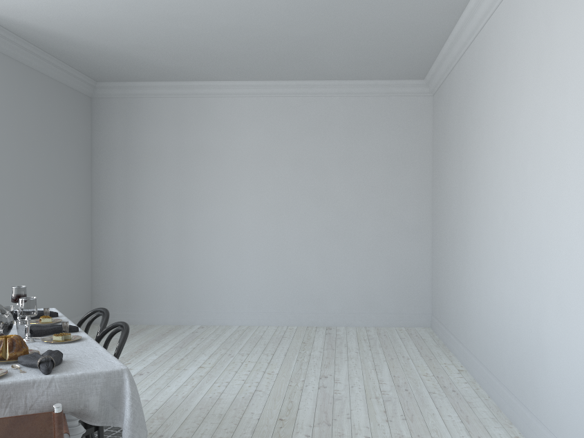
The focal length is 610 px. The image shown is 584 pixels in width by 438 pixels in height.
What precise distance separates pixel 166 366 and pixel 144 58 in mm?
3589

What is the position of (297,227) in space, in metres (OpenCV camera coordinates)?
(0.08, 0.12, 8.46)

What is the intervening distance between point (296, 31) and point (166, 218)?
3532 millimetres

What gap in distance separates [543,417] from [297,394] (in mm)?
2035

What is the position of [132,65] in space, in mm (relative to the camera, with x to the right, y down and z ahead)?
(-1953, -1879, 7635)

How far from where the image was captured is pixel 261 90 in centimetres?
844

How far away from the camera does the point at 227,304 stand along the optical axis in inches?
336

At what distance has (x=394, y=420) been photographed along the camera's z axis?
172 inches

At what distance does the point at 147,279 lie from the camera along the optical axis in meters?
8.63

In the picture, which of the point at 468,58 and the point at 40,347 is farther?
the point at 468,58

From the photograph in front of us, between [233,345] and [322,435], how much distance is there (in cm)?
316

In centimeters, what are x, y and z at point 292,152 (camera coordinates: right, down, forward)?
(1, -91, 847)

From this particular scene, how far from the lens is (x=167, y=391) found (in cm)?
519

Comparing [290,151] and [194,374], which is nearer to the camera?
[194,374]

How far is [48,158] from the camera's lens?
7446 mm

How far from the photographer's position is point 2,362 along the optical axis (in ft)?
8.42

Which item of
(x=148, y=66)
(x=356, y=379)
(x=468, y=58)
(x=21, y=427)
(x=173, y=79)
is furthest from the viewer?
(x=173, y=79)

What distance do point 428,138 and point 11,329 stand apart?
639cm

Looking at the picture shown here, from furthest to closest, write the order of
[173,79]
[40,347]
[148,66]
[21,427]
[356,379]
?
[173,79] > [148,66] > [356,379] > [40,347] > [21,427]

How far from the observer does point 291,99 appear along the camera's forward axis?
848 centimetres

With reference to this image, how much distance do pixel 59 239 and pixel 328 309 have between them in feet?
11.8

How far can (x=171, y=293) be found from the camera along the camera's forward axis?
8.60m

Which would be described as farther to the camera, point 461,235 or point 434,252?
point 434,252
